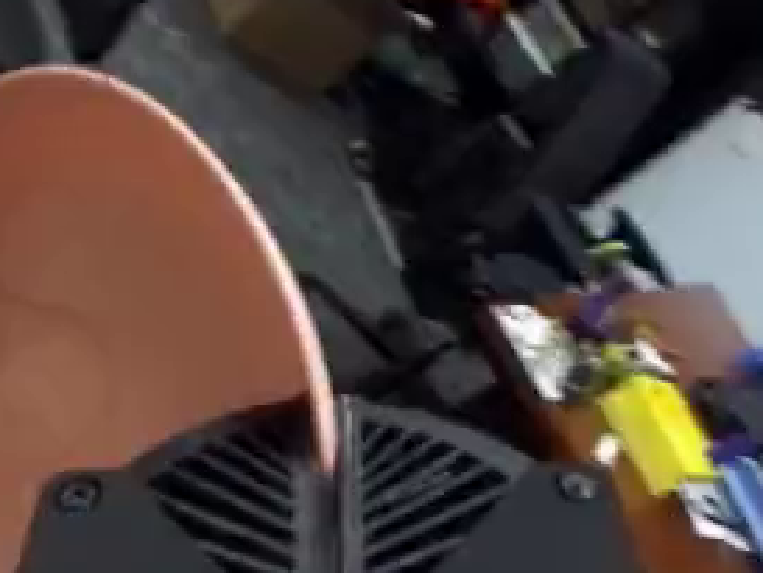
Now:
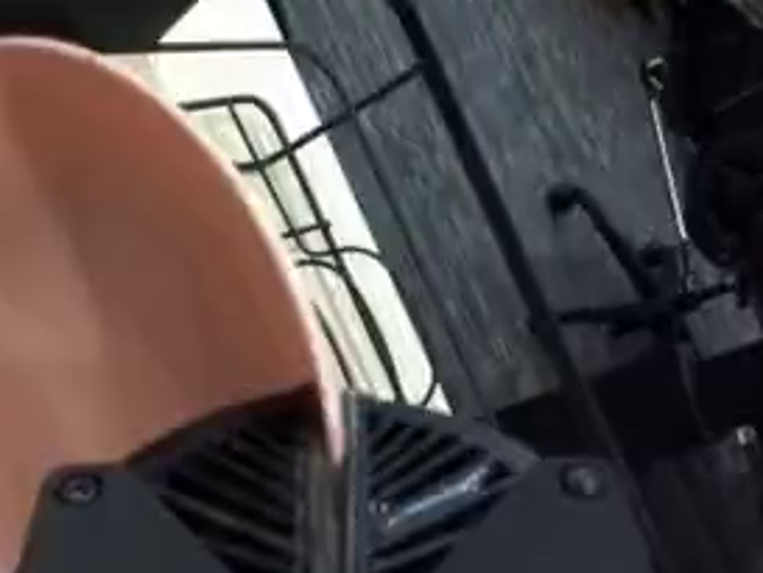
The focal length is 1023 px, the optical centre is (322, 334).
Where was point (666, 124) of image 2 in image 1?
[380, 199]
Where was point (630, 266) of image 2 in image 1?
[370, 336]
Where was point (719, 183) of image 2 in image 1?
[437, 245]
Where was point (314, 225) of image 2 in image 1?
hidden
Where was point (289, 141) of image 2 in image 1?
out of view
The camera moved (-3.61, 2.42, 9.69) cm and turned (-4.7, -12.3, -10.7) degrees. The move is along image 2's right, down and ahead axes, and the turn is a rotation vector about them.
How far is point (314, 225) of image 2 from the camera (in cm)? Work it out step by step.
Same point in image 1: hidden, so can't triangulate
Depth ≈ 47.7 cm
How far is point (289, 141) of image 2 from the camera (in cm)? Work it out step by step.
Same point in image 1: out of view, so can't triangulate
Depth ≈ 48.3 cm
